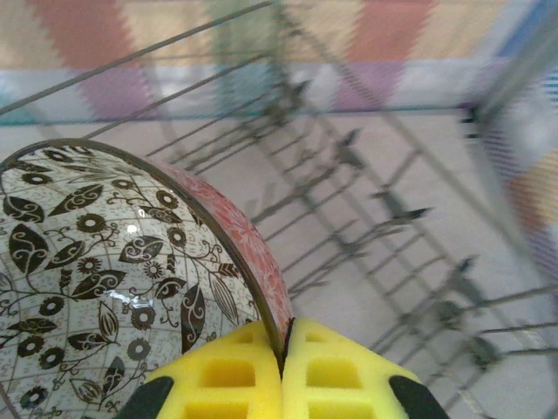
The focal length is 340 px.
Depth reading at pixel (85,168)?
Close to 11.3 cm.
Let me know the depth of pixel (440,264).
Approximately 42.3 cm.
Checking: how far is the bowl at (105,288) from pixel (510,201)?
Around 56.7 cm, point to point.
Say how far pixel (540,250) is from pixel (85,168).
It comes to 57.3 cm.
How far is pixel (497,205) located from pixel (384,245)?
Roughly 19.9 cm.
How far is pixel (510,201) from where the picture was taken?
Roughly 51.2 cm from the viewpoint.
Estimate the true distance between pixel (556,285) and pixel (440,264).
Straight line: 18.1 cm.
Estimate how far from the lens the bowl at (105,288) is.
Approximately 14.0 cm.
